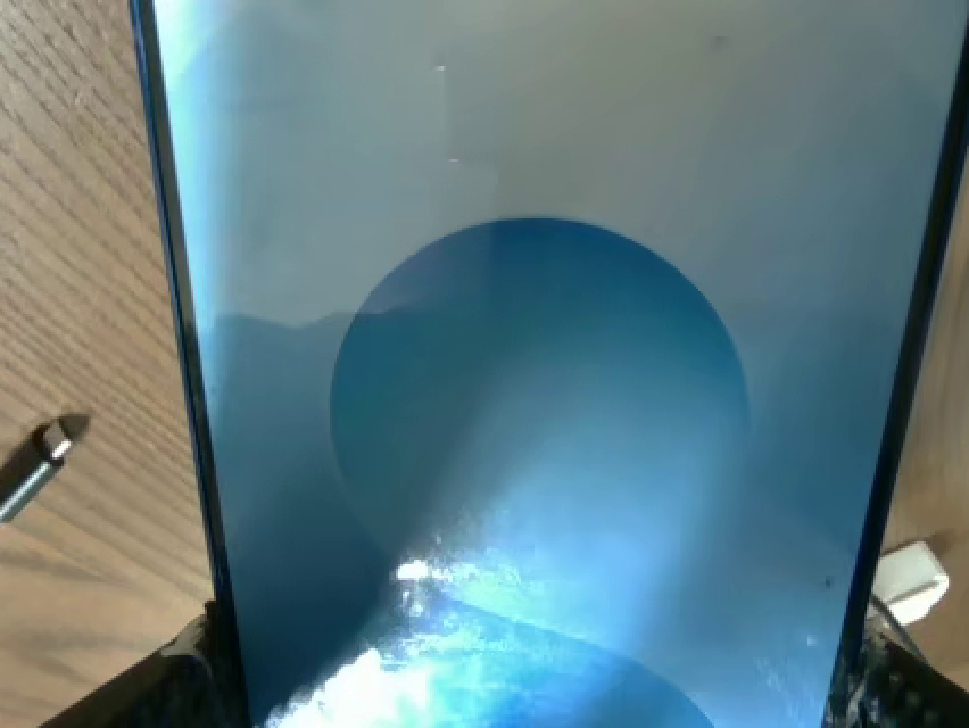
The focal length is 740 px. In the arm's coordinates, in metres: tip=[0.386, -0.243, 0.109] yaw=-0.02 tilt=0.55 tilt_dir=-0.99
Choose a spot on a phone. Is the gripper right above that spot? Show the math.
Phone: at (558, 219)
Going straight down, the gripper lands at: (533, 671)
Gap right in the image ≈ 0.010 m
Gap up in the image ≈ 0.050 m
Image right, in the arm's axes = (cos(yaw), sin(yaw)) = (cos(-0.02), sin(-0.02)) = (1.000, -0.020)
Image up, in the arm's axes = (-sin(yaw), cos(yaw)) = (0.020, 1.000)
Move = gap right × image right + gap up × image up = 0.010 × (1.000, -0.020) + 0.050 × (0.020, 1.000) = (0.011, 0.050) m
New position = tip + move = (0.386, -0.243) + (0.011, 0.050) = (0.397, -0.193) m
Distance to move = √(0.011² + 0.050²) = 0.051 m
Lined up (within 0.02 m)? 0.051 ≥ 0.02, so no
